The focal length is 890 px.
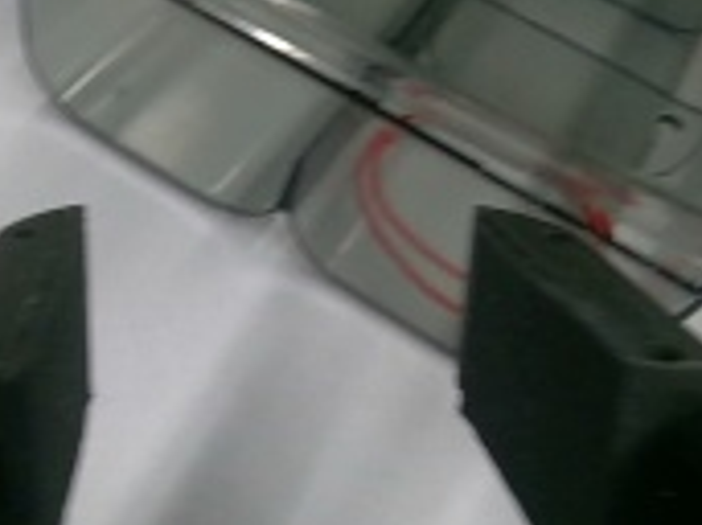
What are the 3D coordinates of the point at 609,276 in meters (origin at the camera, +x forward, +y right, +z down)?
(0.089, 0.024, 0.001)

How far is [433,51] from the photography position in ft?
0.643

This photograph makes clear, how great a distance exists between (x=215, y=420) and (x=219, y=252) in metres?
0.034

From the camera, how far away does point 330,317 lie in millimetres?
168

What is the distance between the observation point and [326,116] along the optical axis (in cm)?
13.9

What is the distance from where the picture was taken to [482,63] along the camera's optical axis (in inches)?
8.33

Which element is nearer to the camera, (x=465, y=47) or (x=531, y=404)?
(x=531, y=404)

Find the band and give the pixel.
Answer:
(396,211)

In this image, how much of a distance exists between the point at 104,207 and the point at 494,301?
0.096 metres

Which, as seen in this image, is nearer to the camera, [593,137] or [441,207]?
[441,207]

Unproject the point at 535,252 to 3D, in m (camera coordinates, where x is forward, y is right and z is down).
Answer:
(0.093, 0.018, -0.001)

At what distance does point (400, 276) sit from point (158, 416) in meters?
0.048

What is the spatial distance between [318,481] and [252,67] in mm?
69

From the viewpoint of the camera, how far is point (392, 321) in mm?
171

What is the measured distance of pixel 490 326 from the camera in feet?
0.316

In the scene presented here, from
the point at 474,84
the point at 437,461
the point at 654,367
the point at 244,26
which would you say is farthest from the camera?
the point at 474,84

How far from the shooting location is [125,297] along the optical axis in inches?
6.24

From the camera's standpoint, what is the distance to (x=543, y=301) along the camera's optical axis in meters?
0.086
